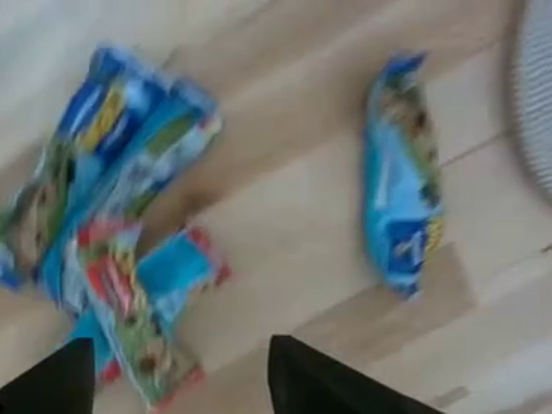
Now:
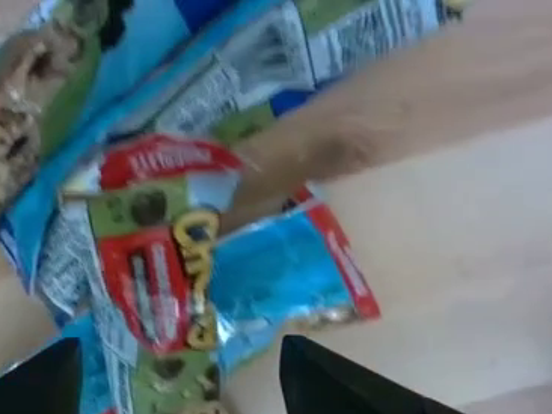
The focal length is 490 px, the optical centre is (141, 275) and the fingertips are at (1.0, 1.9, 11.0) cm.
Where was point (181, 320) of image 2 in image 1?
[129, 298]
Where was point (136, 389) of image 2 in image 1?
[120, 338]
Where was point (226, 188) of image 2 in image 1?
[132, 234]
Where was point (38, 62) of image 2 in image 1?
[41, 197]
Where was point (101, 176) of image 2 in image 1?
[78, 242]
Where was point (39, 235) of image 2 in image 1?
[58, 274]
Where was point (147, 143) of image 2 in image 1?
[95, 223]
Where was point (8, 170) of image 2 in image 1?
[36, 249]
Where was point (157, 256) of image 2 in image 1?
[111, 272]
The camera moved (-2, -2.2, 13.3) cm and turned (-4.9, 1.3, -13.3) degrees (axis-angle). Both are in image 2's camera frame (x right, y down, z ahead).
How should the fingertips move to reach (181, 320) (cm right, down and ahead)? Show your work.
Same point in image 1: (129, 298)
Lens distortion: small
With the camera's turn undone = (129, 298) rotated by (4.9, -1.3, 13.3) degrees = (118, 252)
Disparity in y = 252 - 320 = -68 px
Pixels from centre = 252 - 275 = -23 px
Depth = (focal length · move down - pixels from centre · move ahead) / disparity = (490 · (-2.2) - (-23) · 13.3) / (-68) = (-1078 - (-305.9)) / (-68) = -772.1 / (-68) = 11.4 cm
Right of the camera = (x - centre x) · depth / focal length = (181 - 141) · 11.4 / 490 = 0.9 cm
Down from the camera = (y - centre y) · depth / focal length = (320 - 275) · 11.4 / 490 = 1.0 cm
Offset = (right, down, depth) - fingertips = (0.9, 1.0, 11.4) - (1.0, 1.9, 11.0) = (-0.1, -0.9, 0.4) cm
Between the fingers? maybe
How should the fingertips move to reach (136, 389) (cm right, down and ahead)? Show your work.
Same point in image 1: (120, 338)
Lens distortion: small
With the camera's turn undone = (120, 338) rotated by (4.9, -1.3, 13.3) degrees = (100, 288)
Disparity in y = 288 - 389 = -101 px
Pixels from centre = 288 - 275 = 13 px
Depth = (focal length · move down - pixels from centre · move ahead) / disparity = (490 · (-2.2) - 13 · 13.3) / (-101) = (-1078 - 172.9) / (-101) = -1250.9 / (-101) = 12.4 cm
Right of the camera = (x - centre x) · depth / focal length = (136 - 141) · 12.4 / 490 = -0.1 cm
Down from the camera = (y - centre y) · depth / focal length = (389 - 275) · 12.4 / 490 = 2.9 cm
Offset = (right, down, depth) - fingertips = (-0.1, 2.9, 12.4) - (1.0, 1.9, 11.0) = (-1.1, 1.0, 1.4) cm
Between the fingers? maybe
